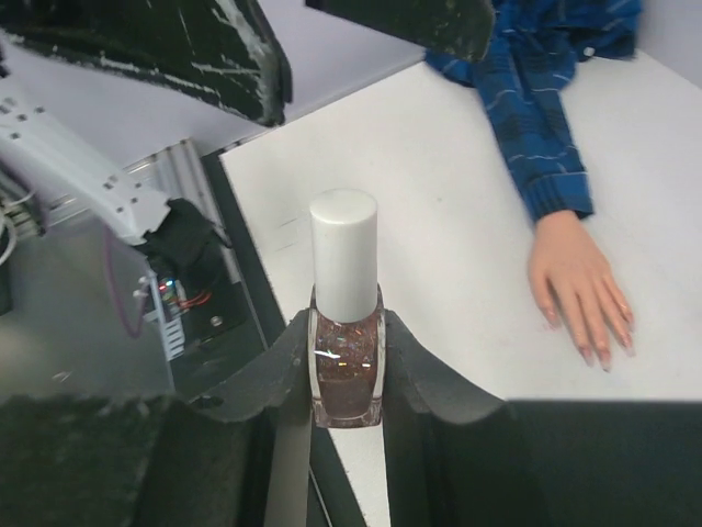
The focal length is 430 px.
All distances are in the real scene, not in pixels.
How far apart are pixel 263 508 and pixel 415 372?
0.127 feet

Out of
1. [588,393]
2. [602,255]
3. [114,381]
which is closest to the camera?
[588,393]

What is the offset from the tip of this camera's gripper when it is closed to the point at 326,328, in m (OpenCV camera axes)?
(-0.005, -0.003, -0.043)

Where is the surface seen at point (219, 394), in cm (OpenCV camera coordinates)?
(-2.4, 2.3, 7.8)

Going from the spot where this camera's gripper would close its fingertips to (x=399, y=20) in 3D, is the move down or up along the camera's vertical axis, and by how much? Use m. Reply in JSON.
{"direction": "up", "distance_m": 0.093}

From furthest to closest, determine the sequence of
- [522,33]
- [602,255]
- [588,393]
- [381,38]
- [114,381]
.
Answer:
[381,38]
[522,33]
[114,381]
[602,255]
[588,393]

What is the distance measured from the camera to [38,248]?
0.726m

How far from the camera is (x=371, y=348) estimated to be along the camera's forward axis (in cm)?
10.6

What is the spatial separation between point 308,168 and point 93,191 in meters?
0.337

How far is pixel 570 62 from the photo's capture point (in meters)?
0.674

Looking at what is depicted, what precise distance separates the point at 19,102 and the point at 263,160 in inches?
14.79

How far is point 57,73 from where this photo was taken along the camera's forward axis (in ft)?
2.089

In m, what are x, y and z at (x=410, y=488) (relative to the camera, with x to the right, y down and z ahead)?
(0.009, 0.034, 0.066)

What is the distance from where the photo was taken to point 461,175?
2.079ft

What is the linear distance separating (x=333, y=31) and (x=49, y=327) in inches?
25.60

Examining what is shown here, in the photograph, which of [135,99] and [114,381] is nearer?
[114,381]

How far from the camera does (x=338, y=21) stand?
706mm

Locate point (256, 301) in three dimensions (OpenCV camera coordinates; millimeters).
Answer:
(-134, 45, 594)

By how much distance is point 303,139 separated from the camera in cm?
73.7

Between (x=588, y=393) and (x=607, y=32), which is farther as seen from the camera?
(x=607, y=32)

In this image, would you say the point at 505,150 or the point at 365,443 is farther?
the point at 505,150

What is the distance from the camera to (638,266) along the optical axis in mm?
514

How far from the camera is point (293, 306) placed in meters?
0.578

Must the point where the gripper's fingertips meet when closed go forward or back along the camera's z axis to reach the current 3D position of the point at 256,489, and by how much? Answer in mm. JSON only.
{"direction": "back", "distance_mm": 87}

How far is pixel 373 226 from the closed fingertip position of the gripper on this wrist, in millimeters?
61

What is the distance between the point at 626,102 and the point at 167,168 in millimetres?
758

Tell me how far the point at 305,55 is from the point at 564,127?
0.436m
